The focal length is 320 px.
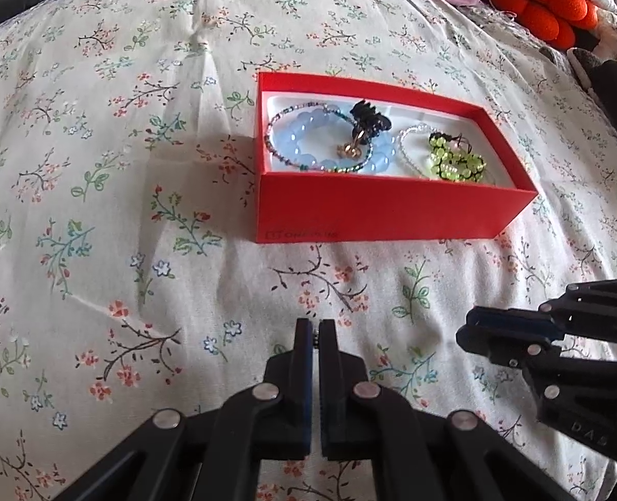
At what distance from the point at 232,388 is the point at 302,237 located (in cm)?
9.0

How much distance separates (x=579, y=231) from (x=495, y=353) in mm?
223

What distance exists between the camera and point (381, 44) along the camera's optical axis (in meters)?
0.31

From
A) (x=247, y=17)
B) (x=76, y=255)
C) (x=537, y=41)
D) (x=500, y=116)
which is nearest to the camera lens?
(x=76, y=255)

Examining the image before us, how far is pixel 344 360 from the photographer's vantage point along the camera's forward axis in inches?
3.76

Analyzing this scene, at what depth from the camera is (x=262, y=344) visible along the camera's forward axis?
153 mm

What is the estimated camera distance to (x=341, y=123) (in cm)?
18.2

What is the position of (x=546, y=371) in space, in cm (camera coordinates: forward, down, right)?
(10.5, 5.5, 10.7)

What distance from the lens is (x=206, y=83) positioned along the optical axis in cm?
22.5

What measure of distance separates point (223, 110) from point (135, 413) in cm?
21.1

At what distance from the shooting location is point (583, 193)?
27.5 centimetres

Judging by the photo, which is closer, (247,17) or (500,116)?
(247,17)

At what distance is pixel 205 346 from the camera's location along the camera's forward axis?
5.70 inches

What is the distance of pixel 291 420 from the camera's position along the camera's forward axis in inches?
2.85

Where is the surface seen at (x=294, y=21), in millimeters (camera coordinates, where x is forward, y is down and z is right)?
(287, -256, -17)

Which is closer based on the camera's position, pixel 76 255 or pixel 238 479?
pixel 238 479

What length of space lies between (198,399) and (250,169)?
0.469 ft
